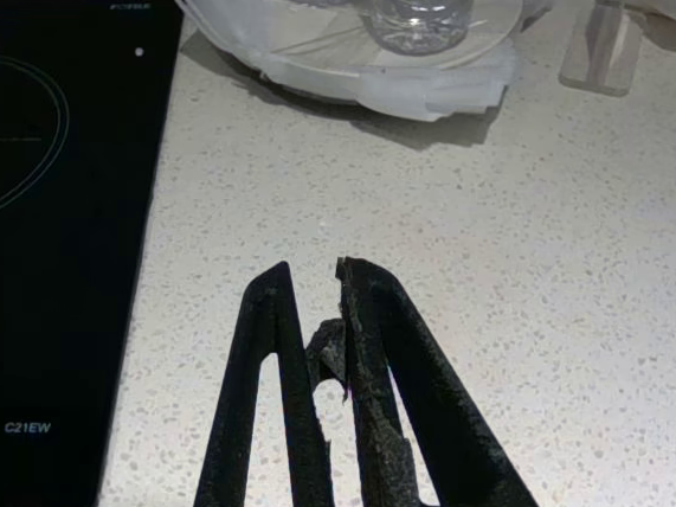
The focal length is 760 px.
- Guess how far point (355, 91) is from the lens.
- 457 mm
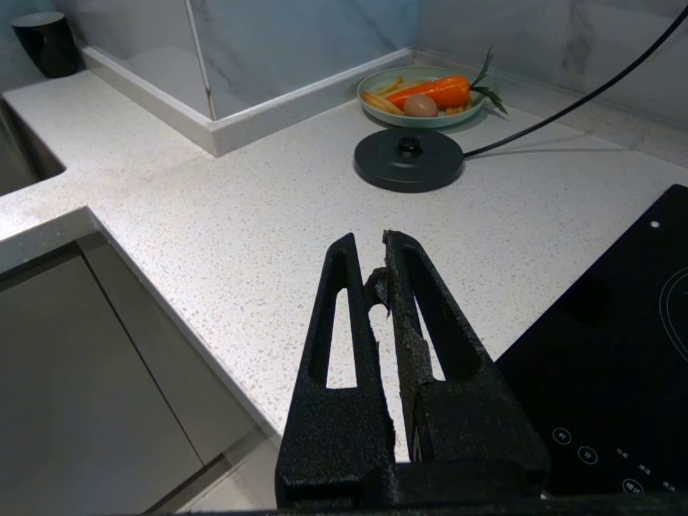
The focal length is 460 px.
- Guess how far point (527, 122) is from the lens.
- 652 mm
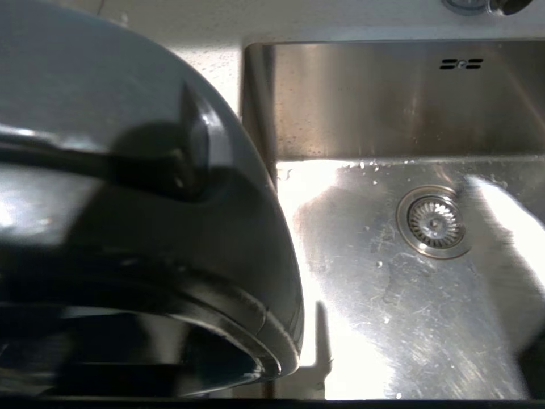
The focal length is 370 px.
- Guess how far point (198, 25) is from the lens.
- 391 mm
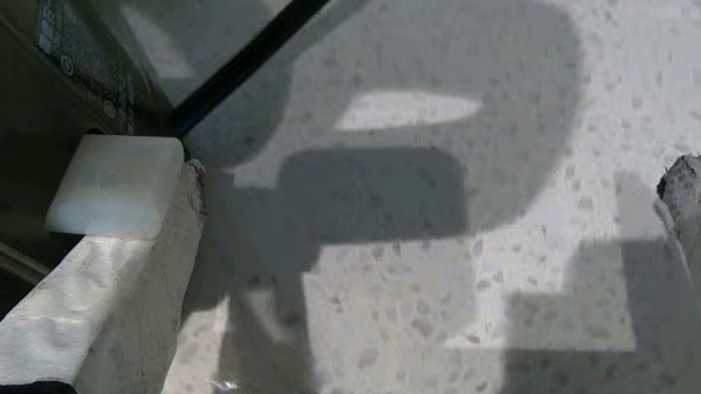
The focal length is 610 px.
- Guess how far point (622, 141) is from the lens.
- 161 mm
